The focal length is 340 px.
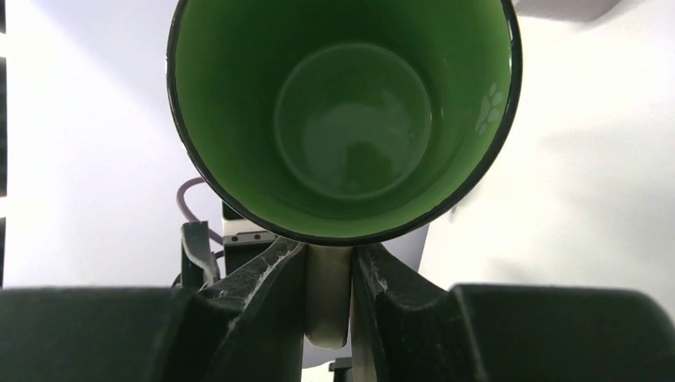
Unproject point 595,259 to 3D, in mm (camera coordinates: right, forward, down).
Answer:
(203, 264, 55)

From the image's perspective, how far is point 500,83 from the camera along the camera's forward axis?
9.2 centimetres

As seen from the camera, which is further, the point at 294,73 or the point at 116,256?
the point at 116,256

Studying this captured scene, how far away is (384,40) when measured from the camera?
0.443ft

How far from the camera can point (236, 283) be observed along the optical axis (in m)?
0.080

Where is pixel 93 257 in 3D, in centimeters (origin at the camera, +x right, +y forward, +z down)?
(-54.0, 76.0, 15.3)

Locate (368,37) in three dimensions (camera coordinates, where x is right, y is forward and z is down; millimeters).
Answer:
(13, 137, -61)

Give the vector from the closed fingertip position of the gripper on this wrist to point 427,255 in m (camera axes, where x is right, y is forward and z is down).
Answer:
(0.182, 0.519, 0.112)

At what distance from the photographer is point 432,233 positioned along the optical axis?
0.663 metres

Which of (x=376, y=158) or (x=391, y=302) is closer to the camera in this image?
(x=391, y=302)

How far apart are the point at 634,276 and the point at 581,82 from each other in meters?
0.183

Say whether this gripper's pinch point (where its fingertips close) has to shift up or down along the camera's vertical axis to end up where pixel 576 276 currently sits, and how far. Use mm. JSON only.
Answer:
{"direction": "down", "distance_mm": 54}

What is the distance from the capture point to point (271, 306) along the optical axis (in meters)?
0.069

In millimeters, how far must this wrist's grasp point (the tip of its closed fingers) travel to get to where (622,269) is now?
227

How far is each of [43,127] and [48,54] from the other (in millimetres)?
150

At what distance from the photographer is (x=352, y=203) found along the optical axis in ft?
0.460

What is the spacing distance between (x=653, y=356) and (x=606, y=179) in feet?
0.994

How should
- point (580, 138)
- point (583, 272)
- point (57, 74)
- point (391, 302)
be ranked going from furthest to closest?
point (57, 74) → point (580, 138) → point (583, 272) → point (391, 302)

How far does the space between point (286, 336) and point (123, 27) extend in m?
0.806

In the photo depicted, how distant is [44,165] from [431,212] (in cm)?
91.1

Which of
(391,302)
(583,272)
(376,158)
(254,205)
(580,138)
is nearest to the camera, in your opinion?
(391,302)

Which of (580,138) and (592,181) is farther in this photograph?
(580,138)

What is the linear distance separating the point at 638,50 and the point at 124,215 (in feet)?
2.819

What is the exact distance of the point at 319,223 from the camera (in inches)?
4.24

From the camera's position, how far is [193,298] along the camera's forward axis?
1.51 inches

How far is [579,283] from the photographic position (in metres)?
0.275

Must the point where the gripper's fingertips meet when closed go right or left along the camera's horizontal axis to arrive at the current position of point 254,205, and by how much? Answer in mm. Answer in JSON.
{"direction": "left", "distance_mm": 21}
